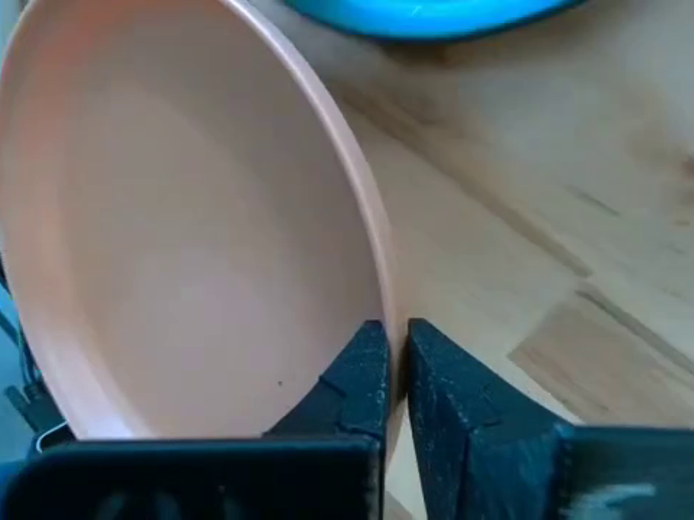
1. Work out how far the spot at (596,358) is from the camera's viewpoint.
A) 9.8 inches
B) 6.4 inches
C) 15.0 inches
B
2. Give the depth of the spot at (448,497) relative to the camera.
A) 4.3 inches
B) 6.6 inches
C) 2.8 inches
C
3. Estimate, in the real 3D scene, the distance from the spot at (213,175) to the spot at (620,390).
A) 6.1 inches
B) 3.0 inches
A
4. What's the depth of the spot at (620,390) in this frame?
A) 3.0 inches
B) 6.3 inches
C) 1.4 inches
B
5. Give me the range from the camera to the spot at (224,461).
A) 0.4 inches
B) 2.3 inches
C) 1.3 inches
D) 0.8 inches
C
